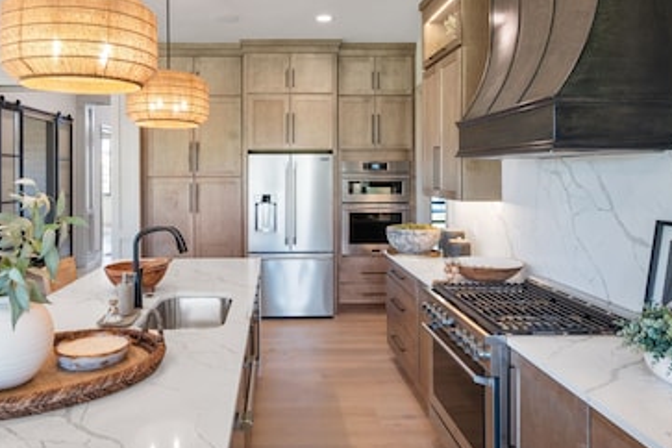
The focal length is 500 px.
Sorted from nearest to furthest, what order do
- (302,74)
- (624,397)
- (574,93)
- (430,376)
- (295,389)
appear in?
(624,397)
(574,93)
(430,376)
(295,389)
(302,74)

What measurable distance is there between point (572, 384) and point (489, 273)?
1356 millimetres

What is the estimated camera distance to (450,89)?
10.5ft

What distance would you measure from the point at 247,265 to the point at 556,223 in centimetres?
186

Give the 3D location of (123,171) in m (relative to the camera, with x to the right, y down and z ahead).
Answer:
(-2.18, -0.54, 4.88)

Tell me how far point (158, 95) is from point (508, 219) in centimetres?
235

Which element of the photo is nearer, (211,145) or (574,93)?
(574,93)

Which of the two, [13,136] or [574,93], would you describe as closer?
[574,93]

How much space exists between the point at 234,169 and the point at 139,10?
3588 millimetres

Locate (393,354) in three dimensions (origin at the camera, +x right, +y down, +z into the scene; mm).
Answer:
(409, 981, 4069)

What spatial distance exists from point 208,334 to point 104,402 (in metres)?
0.61

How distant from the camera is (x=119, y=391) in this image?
1372mm

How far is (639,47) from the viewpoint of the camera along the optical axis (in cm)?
189

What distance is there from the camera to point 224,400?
136cm

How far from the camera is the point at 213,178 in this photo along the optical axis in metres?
5.04

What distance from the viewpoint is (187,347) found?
175 centimetres

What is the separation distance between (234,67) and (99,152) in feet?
13.8

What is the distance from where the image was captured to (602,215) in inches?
96.9

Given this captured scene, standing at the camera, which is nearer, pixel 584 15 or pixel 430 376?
pixel 584 15

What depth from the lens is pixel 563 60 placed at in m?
1.94

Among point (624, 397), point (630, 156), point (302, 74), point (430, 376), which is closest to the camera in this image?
point (624, 397)

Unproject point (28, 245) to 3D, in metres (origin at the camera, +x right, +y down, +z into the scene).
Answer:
(-0.83, 0.06, 1.28)

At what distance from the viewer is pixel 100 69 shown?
1.44 m
